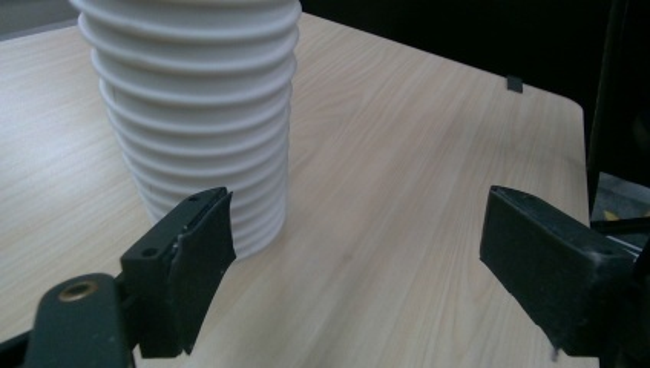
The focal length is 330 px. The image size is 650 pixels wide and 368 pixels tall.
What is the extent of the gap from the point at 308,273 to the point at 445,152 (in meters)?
0.187

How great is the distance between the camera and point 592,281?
0.062 meters

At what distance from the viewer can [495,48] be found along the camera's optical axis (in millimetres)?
718

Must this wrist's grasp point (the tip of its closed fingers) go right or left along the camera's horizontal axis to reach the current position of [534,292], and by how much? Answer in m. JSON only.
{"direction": "right", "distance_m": 0.038}

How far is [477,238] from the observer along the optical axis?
24.2cm

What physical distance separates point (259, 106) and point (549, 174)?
0.294 meters

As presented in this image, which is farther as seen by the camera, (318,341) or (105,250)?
(105,250)

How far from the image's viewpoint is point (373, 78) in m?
0.408

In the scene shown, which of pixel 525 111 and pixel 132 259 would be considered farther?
pixel 525 111

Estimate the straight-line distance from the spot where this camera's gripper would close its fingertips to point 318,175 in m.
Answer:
0.157

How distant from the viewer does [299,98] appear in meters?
0.352

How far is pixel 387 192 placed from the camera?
26.6 centimetres

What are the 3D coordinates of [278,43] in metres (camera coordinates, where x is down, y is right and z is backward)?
(-0.056, -0.019, -0.131)

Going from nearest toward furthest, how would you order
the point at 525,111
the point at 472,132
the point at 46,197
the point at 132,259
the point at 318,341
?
the point at 132,259 < the point at 318,341 < the point at 46,197 < the point at 472,132 < the point at 525,111

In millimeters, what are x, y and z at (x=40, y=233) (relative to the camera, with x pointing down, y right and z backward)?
(30, -173, -200)

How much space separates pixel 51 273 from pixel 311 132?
213 mm

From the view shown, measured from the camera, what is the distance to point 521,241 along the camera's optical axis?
3.11 inches

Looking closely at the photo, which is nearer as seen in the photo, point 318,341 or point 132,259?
point 132,259

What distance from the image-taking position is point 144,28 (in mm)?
107

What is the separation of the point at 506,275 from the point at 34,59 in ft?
1.513

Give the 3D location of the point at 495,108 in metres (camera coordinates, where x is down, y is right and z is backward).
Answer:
(-0.091, 0.203, -0.395)

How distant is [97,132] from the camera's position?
27.3 cm

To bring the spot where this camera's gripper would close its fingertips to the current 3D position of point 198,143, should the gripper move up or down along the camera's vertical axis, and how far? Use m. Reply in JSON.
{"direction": "up", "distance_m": 0.025}

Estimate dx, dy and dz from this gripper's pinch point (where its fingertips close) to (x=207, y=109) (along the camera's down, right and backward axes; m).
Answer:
(-0.036, -0.055, -0.015)

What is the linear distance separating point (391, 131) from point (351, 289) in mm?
180

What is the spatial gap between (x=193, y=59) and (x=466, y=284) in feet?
0.654

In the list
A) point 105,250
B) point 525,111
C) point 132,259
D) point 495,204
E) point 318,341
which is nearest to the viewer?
point 132,259
